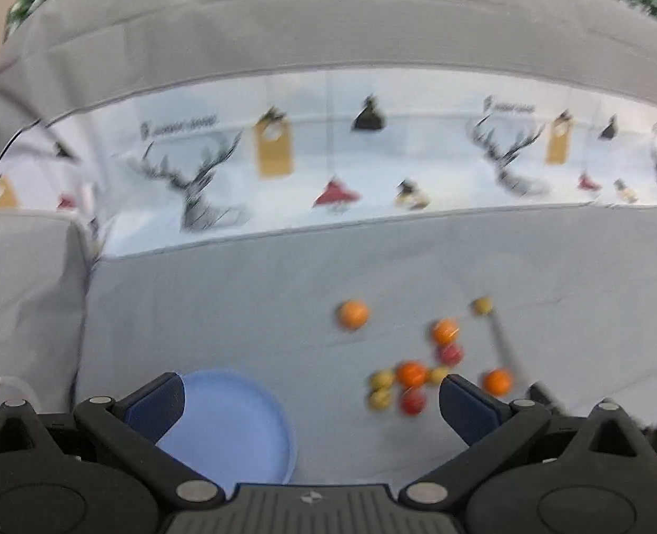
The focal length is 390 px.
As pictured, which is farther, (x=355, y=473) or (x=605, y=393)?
(x=605, y=393)

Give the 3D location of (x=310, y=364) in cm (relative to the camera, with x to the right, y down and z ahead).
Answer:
(-2.4, 13.0, 51.5)

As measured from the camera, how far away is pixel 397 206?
68.5 centimetres

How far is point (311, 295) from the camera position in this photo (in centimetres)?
57.9

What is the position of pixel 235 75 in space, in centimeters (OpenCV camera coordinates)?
(-14.4, -30.3, 55.2)

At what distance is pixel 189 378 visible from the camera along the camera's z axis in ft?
1.527

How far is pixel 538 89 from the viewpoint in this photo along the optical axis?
0.646 meters

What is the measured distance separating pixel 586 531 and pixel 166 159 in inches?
27.37

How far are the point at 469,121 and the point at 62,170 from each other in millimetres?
724

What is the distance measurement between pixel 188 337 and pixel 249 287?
12.0 centimetres

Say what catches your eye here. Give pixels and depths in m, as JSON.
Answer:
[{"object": "empty blue plate", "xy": [241, 426], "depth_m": 0.450}, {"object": "lone orange", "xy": [354, 314], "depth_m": 0.534}]

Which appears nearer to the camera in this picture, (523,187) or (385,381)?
(385,381)

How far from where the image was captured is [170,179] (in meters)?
0.641

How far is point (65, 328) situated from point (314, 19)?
0.577 metres

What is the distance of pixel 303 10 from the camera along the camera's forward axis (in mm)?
504

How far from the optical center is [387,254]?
24.68 inches

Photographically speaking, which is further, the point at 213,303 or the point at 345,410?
the point at 213,303

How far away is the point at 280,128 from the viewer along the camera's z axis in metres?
0.628
